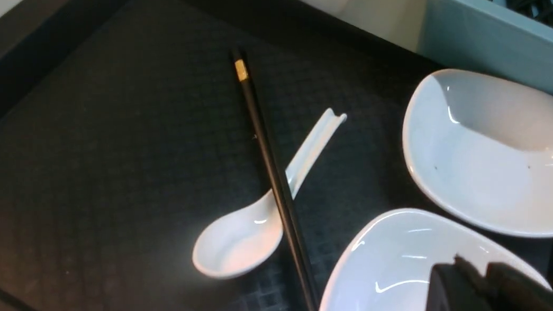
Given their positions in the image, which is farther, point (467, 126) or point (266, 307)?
point (467, 126)

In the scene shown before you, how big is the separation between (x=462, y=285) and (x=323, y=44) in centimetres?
31.7

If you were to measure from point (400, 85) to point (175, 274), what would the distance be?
220 millimetres

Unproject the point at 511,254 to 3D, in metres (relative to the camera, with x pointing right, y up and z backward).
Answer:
(0.138, -0.058, -0.275)

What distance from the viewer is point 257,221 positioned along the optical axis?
0.970 feet

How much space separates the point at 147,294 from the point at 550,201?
0.260m

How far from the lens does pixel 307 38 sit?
1.290 ft

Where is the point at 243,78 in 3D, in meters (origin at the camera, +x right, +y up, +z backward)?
(-0.025, 0.057, -0.362)

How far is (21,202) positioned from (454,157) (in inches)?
11.27

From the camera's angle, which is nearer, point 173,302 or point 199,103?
point 173,302

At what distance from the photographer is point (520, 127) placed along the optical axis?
1.114ft

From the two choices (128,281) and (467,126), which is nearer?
(128,281)

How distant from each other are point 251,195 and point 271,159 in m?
0.029

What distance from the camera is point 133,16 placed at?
0.392 m

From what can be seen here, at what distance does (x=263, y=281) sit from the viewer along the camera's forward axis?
28.3 centimetres

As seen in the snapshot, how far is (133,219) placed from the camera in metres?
0.299

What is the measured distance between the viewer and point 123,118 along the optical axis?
1.110 feet

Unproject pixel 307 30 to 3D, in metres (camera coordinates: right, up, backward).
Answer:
(0.026, 0.102, -0.397)

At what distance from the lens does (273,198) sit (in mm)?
311

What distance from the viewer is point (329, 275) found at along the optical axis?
28.8 centimetres

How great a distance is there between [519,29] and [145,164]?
0.254 meters
